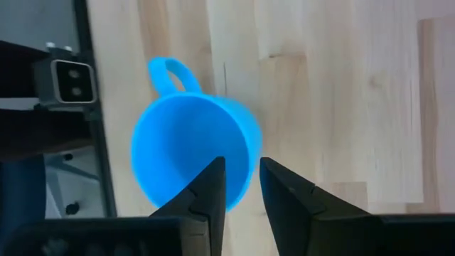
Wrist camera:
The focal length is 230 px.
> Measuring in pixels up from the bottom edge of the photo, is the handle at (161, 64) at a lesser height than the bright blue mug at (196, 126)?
no
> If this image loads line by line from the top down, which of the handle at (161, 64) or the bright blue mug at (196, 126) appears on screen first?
the handle
